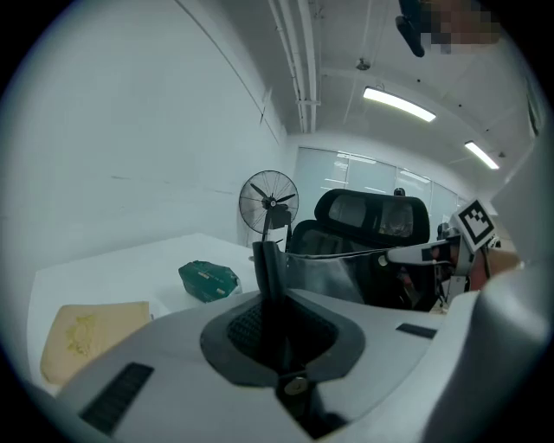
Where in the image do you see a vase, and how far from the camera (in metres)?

not visible

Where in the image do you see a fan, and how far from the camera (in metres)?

(268, 200), 1.6 m

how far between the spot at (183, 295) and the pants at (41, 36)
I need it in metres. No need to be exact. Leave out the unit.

no pants in view

